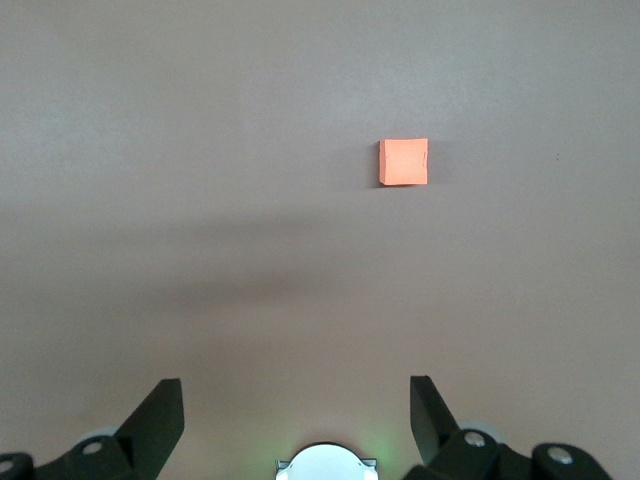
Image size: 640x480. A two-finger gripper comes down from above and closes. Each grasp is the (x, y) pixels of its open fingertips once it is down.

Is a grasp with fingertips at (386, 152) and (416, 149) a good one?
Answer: No

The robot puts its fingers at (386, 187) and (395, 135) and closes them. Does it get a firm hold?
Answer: Yes

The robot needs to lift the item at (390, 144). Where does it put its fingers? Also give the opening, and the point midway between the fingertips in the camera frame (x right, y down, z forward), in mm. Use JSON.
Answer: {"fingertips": [[372, 161], [429, 161]], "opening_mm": 84, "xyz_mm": [117, -119, 574]}

